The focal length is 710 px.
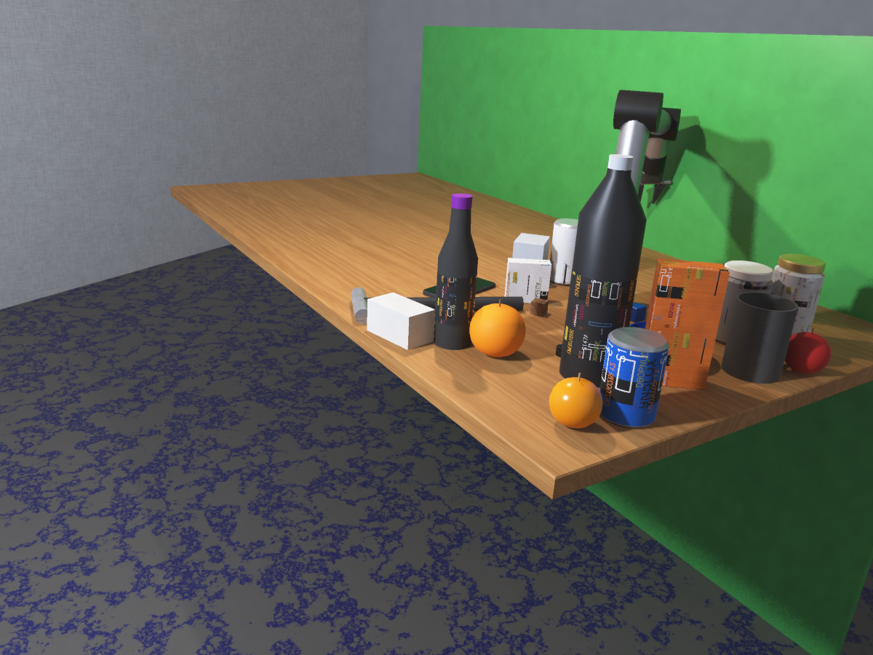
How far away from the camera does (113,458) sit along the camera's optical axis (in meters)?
2.064

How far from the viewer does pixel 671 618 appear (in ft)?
5.228

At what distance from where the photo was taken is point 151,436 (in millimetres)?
2189

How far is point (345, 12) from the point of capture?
4.634 metres

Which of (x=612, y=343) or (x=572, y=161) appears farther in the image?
(x=572, y=161)

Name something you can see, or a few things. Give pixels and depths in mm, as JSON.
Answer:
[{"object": "block", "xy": [638, 312], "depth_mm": 1235}, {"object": "box", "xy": [528, 279], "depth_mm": 1287}]

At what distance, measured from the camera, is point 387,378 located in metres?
2.648

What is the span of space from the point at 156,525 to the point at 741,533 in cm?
141.1

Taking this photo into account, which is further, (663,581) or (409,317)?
(663,581)

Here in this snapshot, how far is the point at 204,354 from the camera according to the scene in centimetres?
275.5

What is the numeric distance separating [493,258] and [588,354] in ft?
2.041

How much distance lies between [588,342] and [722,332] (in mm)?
318

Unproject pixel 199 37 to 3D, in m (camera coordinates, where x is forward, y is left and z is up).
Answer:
(3.669, 1.220, 1.494)

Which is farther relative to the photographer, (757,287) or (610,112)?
(610,112)

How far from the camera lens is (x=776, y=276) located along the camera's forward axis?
1161mm

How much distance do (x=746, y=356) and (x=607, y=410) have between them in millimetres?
274

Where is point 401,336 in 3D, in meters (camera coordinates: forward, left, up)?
(1.084, 0.054, -0.014)

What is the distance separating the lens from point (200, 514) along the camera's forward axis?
1.850 metres
